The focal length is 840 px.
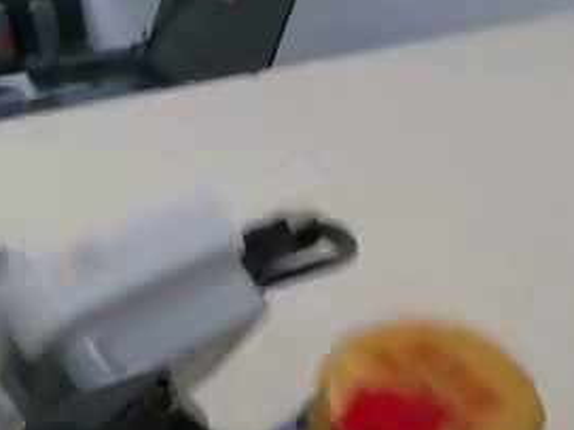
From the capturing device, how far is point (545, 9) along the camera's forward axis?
3.024 feet

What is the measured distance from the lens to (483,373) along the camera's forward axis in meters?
0.096

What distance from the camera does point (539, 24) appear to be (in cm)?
87.0

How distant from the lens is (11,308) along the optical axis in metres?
0.143

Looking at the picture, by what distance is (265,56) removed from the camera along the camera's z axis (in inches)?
36.91

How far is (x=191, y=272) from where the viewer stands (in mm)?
151

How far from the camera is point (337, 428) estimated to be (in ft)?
0.290
